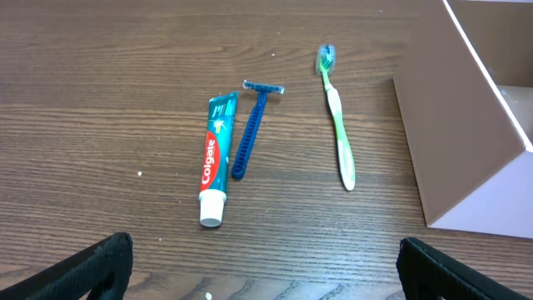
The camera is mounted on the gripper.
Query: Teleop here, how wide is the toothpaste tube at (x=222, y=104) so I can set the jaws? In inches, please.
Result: 0.8 inches
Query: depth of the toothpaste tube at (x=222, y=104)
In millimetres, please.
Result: 268 millimetres
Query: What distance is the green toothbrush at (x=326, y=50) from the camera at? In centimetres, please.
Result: 31.3 centimetres
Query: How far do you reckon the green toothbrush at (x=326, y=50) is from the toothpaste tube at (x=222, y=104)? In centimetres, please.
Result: 14.1 centimetres
